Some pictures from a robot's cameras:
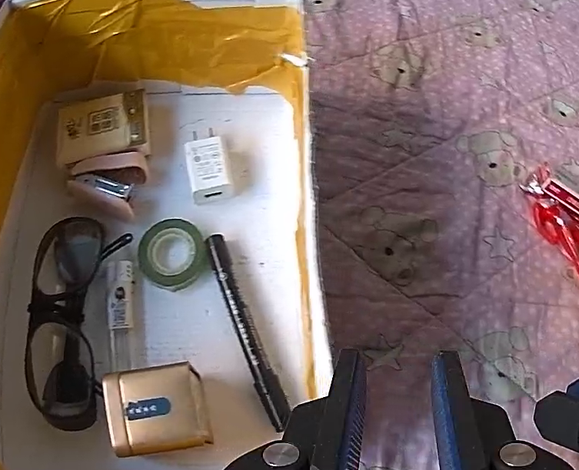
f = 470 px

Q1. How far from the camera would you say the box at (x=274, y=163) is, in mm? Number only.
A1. 365

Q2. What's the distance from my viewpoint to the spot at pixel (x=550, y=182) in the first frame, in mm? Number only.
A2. 340

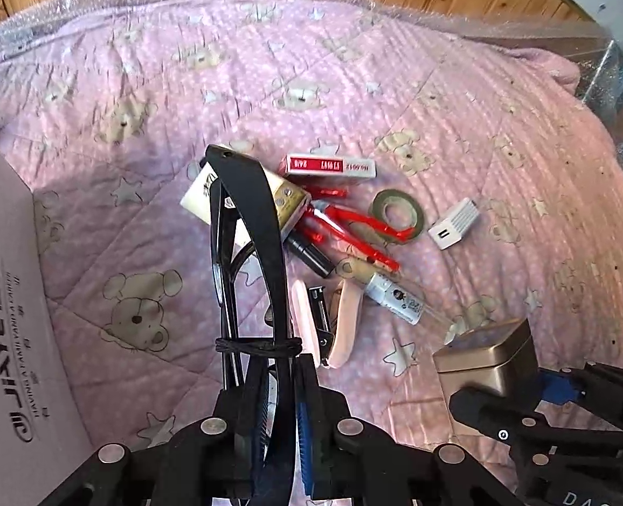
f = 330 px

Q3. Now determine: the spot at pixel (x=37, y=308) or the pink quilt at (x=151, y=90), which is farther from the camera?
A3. pink quilt at (x=151, y=90)

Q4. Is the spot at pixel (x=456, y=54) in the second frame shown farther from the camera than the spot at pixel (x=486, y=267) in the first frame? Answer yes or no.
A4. yes

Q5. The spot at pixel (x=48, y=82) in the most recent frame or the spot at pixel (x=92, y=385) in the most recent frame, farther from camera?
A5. spot at pixel (x=48, y=82) in the most recent frame

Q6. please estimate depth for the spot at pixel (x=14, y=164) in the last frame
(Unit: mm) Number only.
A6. 220

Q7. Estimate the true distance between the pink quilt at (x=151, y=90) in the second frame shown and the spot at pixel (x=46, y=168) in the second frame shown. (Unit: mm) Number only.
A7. 134

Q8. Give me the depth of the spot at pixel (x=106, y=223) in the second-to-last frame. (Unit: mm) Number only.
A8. 335

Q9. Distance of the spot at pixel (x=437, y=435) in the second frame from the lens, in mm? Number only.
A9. 211

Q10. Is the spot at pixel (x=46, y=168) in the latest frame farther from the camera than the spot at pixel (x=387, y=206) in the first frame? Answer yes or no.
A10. no

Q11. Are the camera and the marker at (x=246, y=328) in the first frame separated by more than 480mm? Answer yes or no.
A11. no

